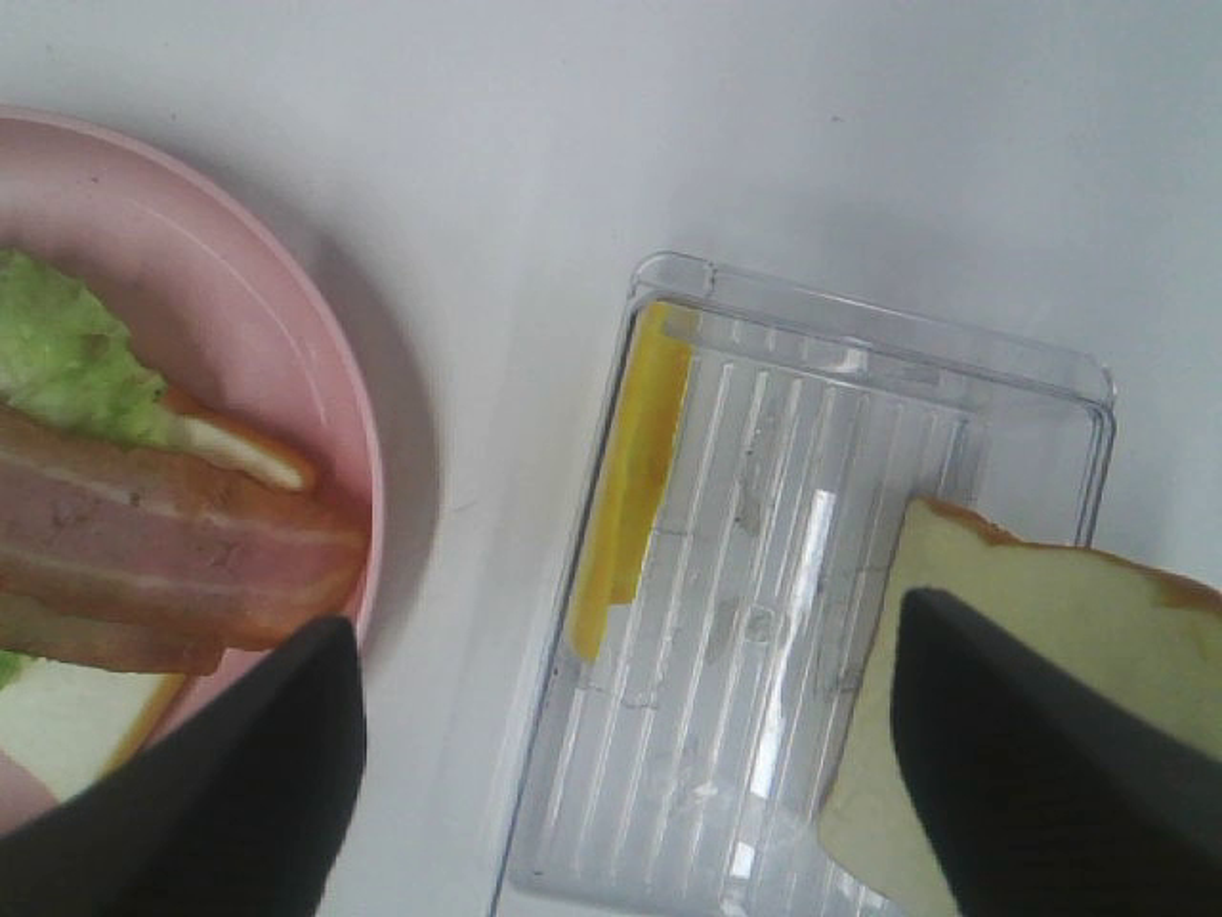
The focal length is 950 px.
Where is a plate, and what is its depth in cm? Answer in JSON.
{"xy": [222, 314], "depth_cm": 27.0}
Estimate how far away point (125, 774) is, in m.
0.08
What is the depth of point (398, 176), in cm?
28.3
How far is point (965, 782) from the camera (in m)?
0.10
